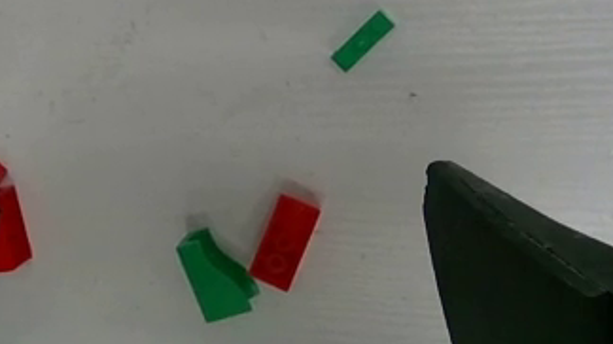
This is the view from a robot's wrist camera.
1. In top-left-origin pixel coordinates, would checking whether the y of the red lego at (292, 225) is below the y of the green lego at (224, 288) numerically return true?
Yes
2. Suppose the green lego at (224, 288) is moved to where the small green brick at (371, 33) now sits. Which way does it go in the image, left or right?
Right
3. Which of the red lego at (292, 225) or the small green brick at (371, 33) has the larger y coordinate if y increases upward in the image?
The small green brick
